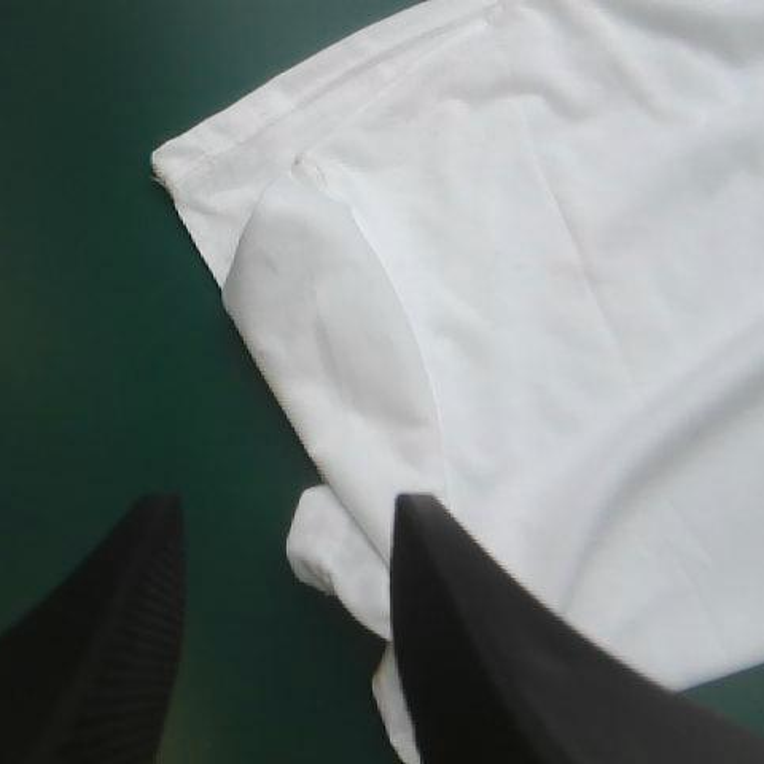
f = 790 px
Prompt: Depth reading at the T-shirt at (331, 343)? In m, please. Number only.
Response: 0.330

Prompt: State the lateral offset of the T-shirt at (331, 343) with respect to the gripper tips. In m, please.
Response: right by 0.020

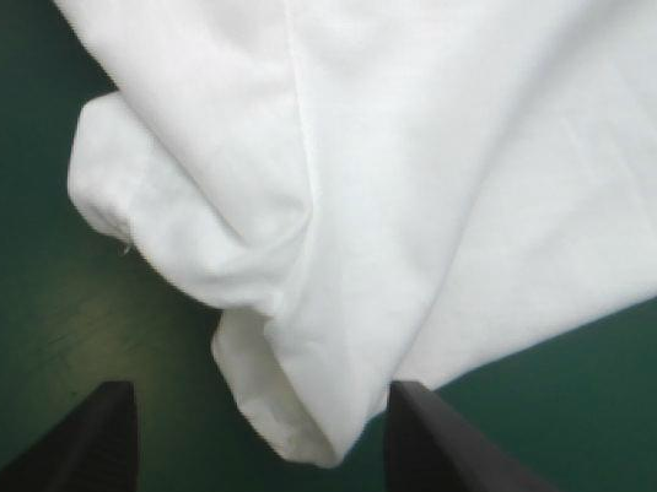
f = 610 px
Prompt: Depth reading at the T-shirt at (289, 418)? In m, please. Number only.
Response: 0.177

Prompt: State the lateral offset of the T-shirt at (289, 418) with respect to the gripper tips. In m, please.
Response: right by 0.008

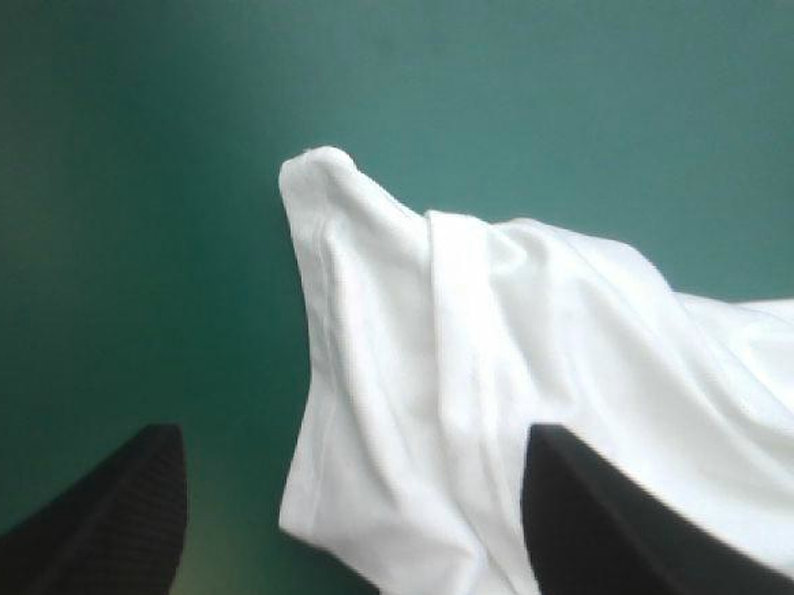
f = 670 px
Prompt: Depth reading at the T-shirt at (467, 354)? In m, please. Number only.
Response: 0.289

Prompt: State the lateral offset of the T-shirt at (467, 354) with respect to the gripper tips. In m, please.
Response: right by 0.049

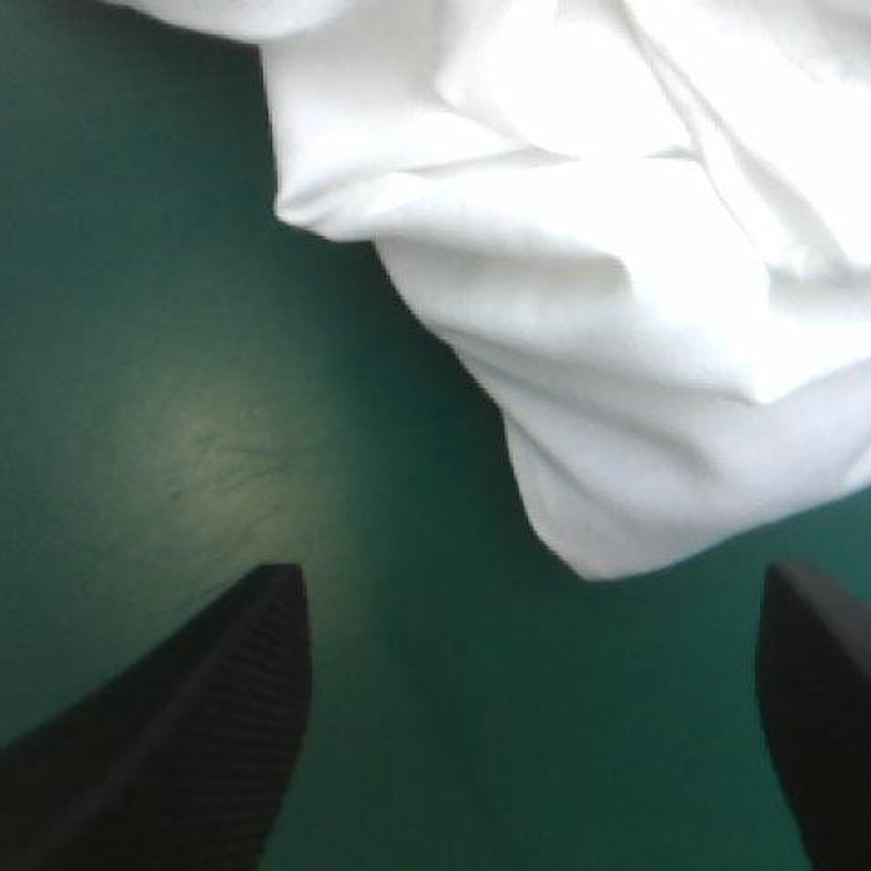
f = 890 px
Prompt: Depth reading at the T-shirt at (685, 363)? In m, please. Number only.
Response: 0.119

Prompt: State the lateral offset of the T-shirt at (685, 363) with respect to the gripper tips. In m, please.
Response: right by 0.019

